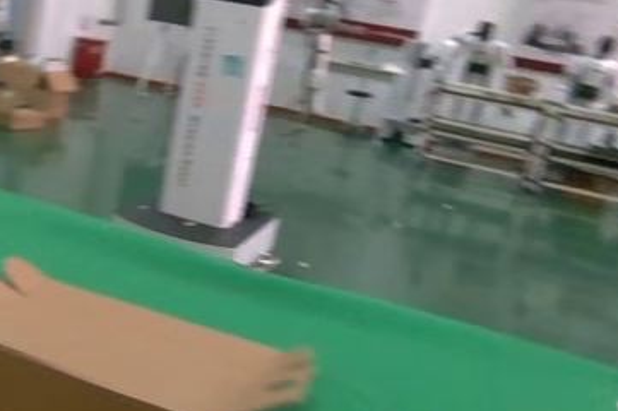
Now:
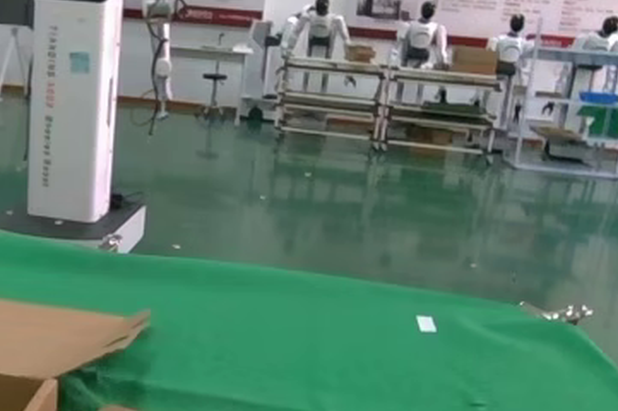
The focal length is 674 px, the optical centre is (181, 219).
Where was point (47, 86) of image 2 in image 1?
[195, 86]
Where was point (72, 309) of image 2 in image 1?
[224, 332]
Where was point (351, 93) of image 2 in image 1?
[506, 126]
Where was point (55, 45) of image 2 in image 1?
[211, 46]
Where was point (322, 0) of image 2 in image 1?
[486, 25]
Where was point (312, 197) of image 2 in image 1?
[447, 231]
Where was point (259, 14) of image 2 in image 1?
[414, 34]
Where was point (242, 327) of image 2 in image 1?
[412, 385]
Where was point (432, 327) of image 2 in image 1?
out of view
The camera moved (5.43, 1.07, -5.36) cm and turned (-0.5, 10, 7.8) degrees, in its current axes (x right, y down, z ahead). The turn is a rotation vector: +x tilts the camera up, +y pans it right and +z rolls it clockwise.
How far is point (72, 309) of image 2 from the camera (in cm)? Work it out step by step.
In image 1: (224, 332)
Lens distortion: small
Corrected for the turn = (224, 332) rotated by (0.5, -10, -7.8) degrees = (121, 327)
Disparity in x = 121 - 72 = 49 px
Pixels from centre = 121 - 181 = -60 px
Depth = (focal length · move right - pixels from centre · move ahead) / disparity = (674 · 5.43 - (-60) · (-5.36)) / 49 = (3659.82 - 321.6) / 49 = 3338.22 / 49 = 68.1 cm
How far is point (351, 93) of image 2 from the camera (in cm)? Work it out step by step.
In image 1: (506, 126)
Lens distortion: small
Corrected for the turn = (506, 126) rotated by (0.5, -10, -7.8) degrees = (357, 93)
Disparity in x = 357 - 351 = 6 px, too small to triangulate
Depth by eye ≈ 616.7 cm
